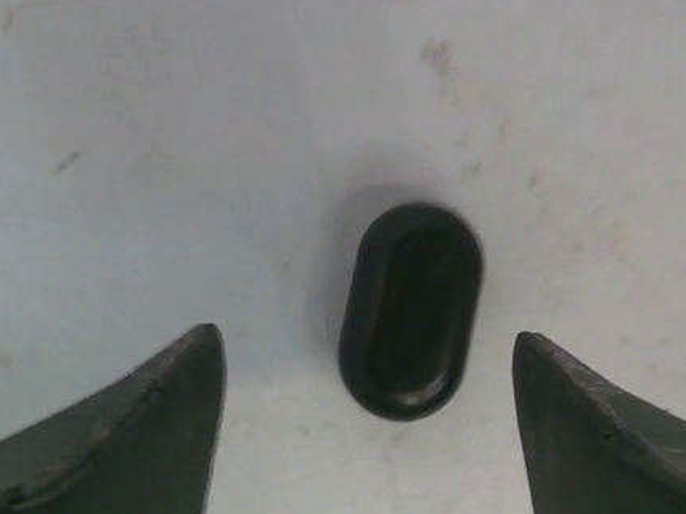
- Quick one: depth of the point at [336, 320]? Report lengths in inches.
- 8.8 inches
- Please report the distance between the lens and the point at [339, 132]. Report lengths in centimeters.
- 22.7 centimeters
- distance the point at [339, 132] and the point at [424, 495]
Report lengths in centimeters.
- 12.1 centimeters
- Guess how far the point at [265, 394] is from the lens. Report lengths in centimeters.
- 22.0 centimeters
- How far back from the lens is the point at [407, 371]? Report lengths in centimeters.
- 20.2 centimeters
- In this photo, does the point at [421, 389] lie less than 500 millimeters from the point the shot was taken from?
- yes
